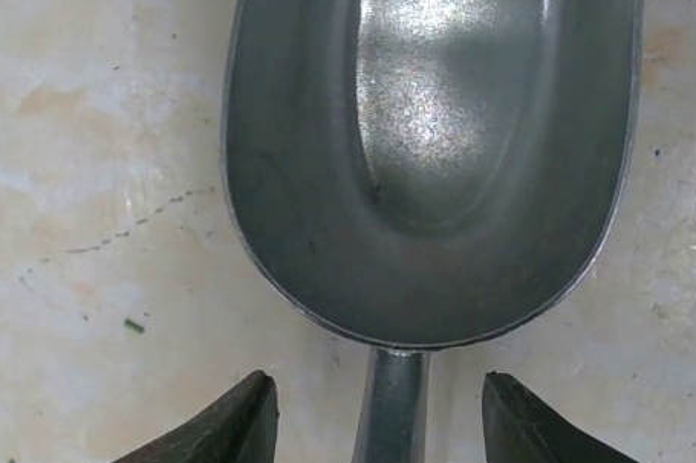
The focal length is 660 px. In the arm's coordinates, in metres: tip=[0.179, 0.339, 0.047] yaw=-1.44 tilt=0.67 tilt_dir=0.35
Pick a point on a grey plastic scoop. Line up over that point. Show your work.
Grey plastic scoop: at (435, 60)
Going straight down, the gripper lands at: (383, 385)
Gap right in the picture ≈ 0.008 m
Gap up in the picture ≈ 0.073 m
Picture right, in the arm's axes = (cos(yaw), sin(yaw)) = (cos(-1.44), sin(-1.44)) = (0.130, -0.991)
Picture up, in the arm's axes = (-sin(yaw), cos(yaw)) = (0.991, 0.130)
Move = gap right × picture right + gap up × picture up = 0.008 × (0.130, -0.991) + 0.073 × (0.991, 0.130) = (0.073, 0.002) m
Target = tip + move = (0.179, 0.339) + (0.073, 0.002) = (0.252, 0.341) m
Distance to move = √(0.073² + 0.002²) = 0.073 m
Already lined up (within 0.02 m)? 0.073 ≥ 0.02, so no
